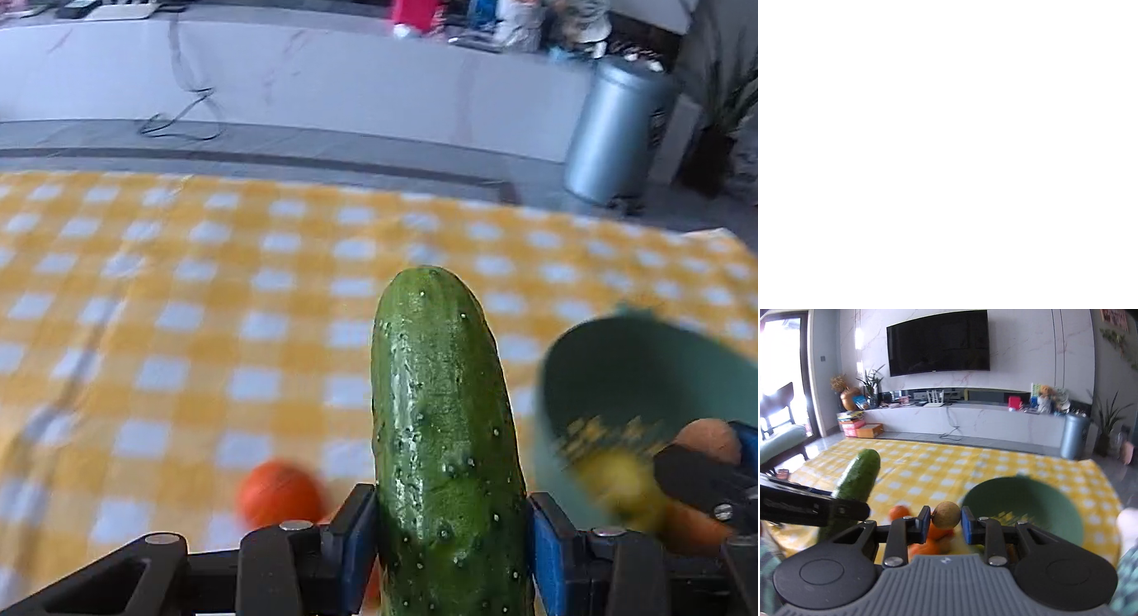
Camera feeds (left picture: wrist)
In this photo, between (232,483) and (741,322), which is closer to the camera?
(232,483)

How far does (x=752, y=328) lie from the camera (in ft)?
1.720

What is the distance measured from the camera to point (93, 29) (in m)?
1.495

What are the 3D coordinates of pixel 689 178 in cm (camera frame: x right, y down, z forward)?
(104.7, -46.2, 187.9)

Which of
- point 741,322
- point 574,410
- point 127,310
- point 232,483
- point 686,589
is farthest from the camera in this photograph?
point 741,322

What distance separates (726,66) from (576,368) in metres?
1.973

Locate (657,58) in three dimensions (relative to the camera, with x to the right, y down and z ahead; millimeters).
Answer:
(917, -874, 1817)

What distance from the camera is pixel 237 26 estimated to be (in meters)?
1.542

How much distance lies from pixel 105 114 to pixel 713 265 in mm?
1666

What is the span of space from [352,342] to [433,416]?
0.964 ft

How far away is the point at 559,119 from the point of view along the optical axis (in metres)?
1.741

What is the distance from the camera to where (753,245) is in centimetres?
165.7

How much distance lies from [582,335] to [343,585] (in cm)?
28.2

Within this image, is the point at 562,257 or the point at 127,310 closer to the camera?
the point at 127,310

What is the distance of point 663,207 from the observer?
172.3cm

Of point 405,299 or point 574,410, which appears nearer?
point 405,299

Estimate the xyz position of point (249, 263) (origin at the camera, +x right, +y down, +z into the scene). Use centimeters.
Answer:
(-10.5, -3.7, 48.9)

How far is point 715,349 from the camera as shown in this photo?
0.361 m

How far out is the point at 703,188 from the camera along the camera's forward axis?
1.879 metres

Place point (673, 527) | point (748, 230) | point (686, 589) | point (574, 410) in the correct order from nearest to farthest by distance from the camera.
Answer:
1. point (686, 589)
2. point (673, 527)
3. point (574, 410)
4. point (748, 230)

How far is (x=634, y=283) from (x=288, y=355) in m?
0.338

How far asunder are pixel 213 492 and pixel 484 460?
23.0 centimetres

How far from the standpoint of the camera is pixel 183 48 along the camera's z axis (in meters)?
1.562
